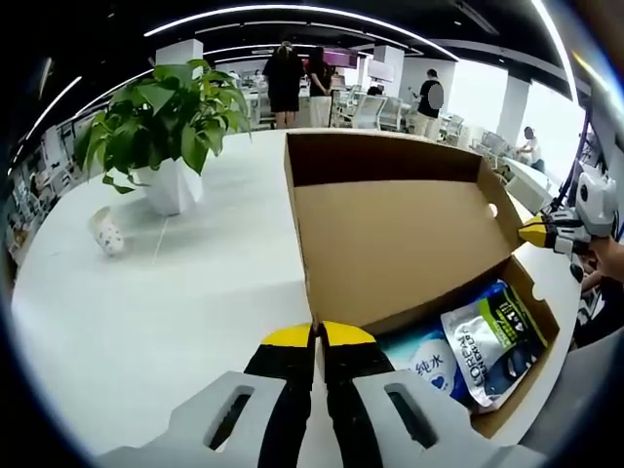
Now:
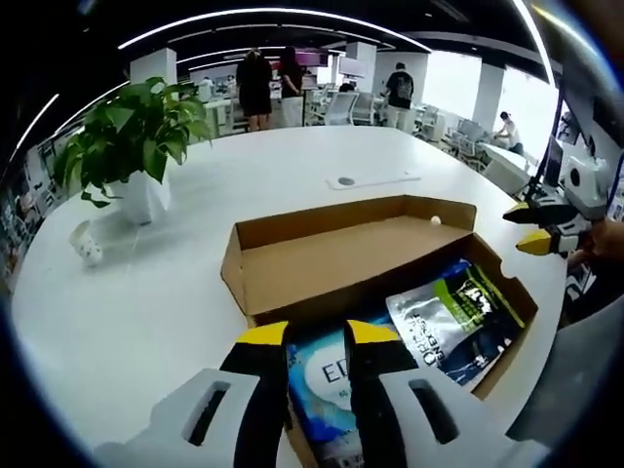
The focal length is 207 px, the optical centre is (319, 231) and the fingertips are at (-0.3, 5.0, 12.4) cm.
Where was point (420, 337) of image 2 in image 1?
[468, 352]
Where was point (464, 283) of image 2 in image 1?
[502, 303]
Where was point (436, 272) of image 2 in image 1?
[479, 291]
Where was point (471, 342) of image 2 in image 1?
[507, 358]
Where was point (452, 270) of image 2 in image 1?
[492, 290]
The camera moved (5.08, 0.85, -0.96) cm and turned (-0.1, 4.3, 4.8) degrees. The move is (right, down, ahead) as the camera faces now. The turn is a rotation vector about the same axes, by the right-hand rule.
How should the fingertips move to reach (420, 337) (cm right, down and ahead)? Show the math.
Match in image 1: (468, 352)
Lens distortion: too large to triangulate
Estimated depth ~ 15.5 cm
Right of the camera ~ 9.3 cm
Down from the camera ~ 9.7 cm
From the fingertips = (right, down, depth) - fingertips = (9.3, 9.7, 15.5) - (-0.3, 5.0, 12.4) = (9.6, 4.7, 3.1) cm
Is that point where the fingertips would close? no
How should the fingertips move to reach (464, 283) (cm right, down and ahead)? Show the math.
Match in image 1: (502, 303)
Lens distortion: too large to triangulate
Estimated depth ~ 20.1 cm
Right of the camera ~ 17.8 cm
Down from the camera ~ 6.3 cm
From the fingertips = (right, down, depth) - fingertips = (17.8, 6.3, 20.1) - (-0.3, 5.0, 12.4) = (18.1, 1.3, 7.7) cm
Is that point where the fingertips would close? no
